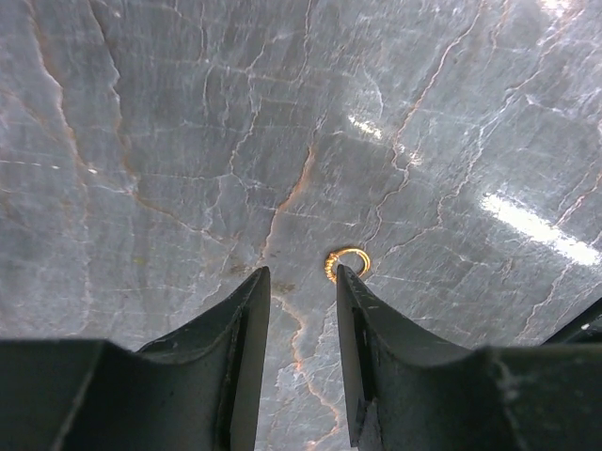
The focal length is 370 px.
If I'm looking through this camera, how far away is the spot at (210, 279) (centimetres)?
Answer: 18.4 centimetres
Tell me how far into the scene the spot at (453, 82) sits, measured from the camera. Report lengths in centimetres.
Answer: 13.6 centimetres
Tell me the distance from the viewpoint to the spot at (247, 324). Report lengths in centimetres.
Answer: 9.1 centimetres
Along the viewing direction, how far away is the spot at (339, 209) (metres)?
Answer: 0.164 metres
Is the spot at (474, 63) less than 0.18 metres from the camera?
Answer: yes
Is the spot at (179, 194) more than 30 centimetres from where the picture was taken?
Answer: no
